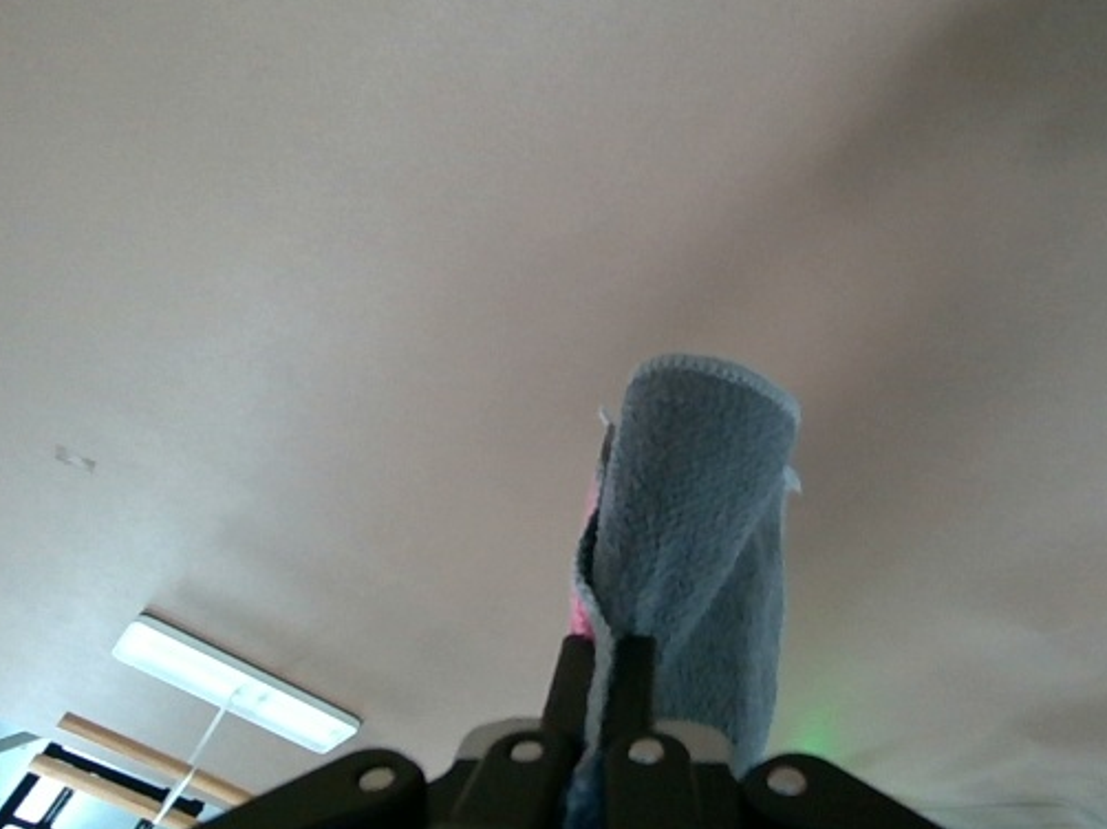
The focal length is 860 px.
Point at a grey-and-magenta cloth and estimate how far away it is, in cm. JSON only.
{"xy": [680, 561], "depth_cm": 15.5}
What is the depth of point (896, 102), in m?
0.351
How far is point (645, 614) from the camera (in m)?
0.152
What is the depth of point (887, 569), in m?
0.546
